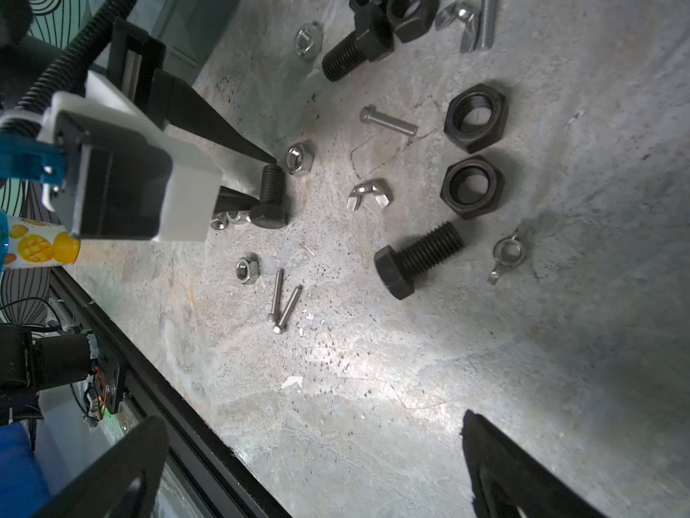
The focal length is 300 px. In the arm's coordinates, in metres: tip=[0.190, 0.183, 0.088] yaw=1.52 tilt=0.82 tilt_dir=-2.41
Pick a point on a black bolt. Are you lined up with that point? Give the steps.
Black bolt: at (401, 266)
Where the gripper would land if it went straight down: (402, 373)
Gap right in the picture ≈ 0.008 m
Gap up in the picture ≈ 0.053 m
Picture right, in the arm's axes = (cos(yaw), sin(yaw)) = (cos(1.52), sin(1.52)) = (0.051, 0.999)
Picture up, in the arm's axes = (-sin(yaw), cos(yaw)) = (-0.999, 0.051)
Move = gap right · picture right + gap up · picture up = 0.008 · (0.051, 0.999) + 0.053 · (-0.999, 0.051) = (-0.053, 0.011) m
Target = tip + move = (0.190, 0.183) + (-0.053, 0.011) = (0.137, 0.194) m
Length of the move = √((-0.053)² + 0.011²) = 0.054 m
Lined up (within 0.02 m)? 0.054 ≥ 0.02, so no
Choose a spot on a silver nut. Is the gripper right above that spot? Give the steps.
Silver nut: at (297, 157)
Where the gripper would land if it went straight down: (402, 373)
Gap right in the picture ≈ -0.069 m
Gap up in the picture ≈ 0.130 m
Picture right, in the arm's axes = (cos(yaw), sin(yaw)) = (cos(1.52), sin(1.52)) = (0.051, 0.999)
Picture up, in the arm's axes = (-sin(yaw), cos(yaw)) = (-0.999, 0.051)
Move = gap right · picture right + gap up · picture up = -0.069 · (0.051, 0.999) + 0.130 · (-0.999, 0.051) = (-0.133, -0.062) m
Target = tip + move = (0.190, 0.183) + (-0.133, -0.062) = (0.057, 0.121) m
Length of the move = √((-0.133)² + (-0.062)²) = 0.147 m
Lined up (within 0.02 m)? 0.147 ≥ 0.02, so no
